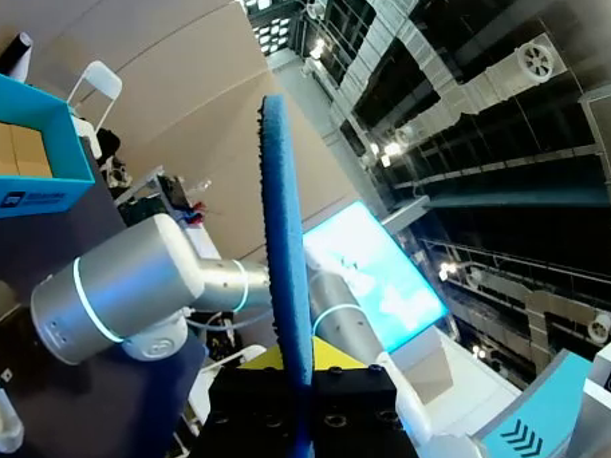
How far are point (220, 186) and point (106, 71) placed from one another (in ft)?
4.488

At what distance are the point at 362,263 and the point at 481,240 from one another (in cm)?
632.8

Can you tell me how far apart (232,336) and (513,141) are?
573.4 centimetres

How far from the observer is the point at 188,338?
0.911 meters

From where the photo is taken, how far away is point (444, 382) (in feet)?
7.531

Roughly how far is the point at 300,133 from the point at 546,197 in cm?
470.6

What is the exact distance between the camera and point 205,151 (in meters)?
2.390

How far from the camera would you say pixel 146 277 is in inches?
8.60

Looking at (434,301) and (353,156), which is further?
(353,156)

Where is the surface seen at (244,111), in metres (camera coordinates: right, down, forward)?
(-0.565, -1.087, 2.430)

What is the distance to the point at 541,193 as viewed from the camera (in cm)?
392.1

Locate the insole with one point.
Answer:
(284, 306)

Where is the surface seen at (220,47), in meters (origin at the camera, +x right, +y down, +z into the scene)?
(-0.763, -1.628, 2.081)

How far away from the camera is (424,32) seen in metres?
3.899

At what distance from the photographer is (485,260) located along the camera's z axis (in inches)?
262.84

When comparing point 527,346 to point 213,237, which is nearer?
point 213,237

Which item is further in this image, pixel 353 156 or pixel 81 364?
pixel 353 156

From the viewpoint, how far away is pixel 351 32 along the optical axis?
5.815 meters
